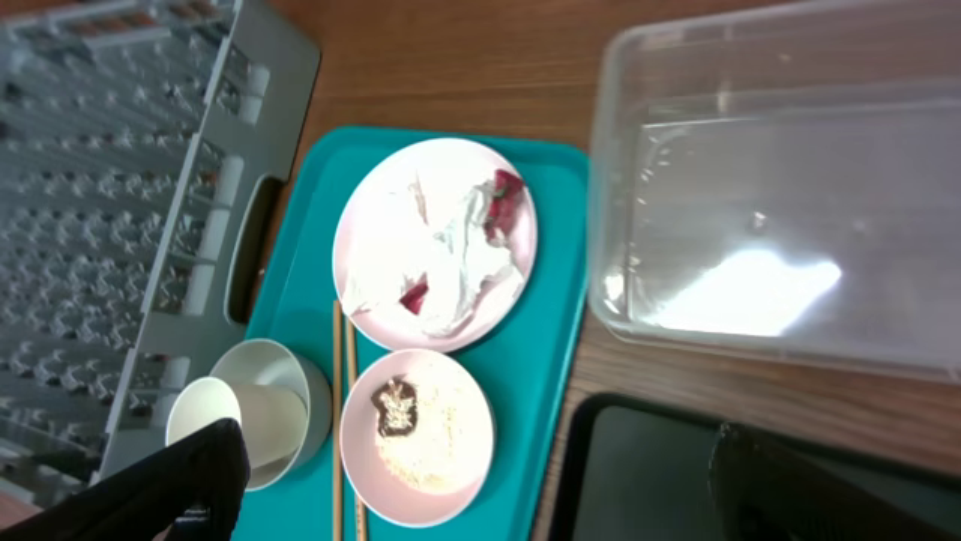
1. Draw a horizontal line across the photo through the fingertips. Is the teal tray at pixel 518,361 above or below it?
above
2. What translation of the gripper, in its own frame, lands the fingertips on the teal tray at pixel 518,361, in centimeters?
right 3.1 cm / down 15.1 cm / forward 24.2 cm
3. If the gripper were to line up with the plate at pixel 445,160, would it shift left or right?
left
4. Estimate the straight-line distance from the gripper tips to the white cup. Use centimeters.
32.8 cm
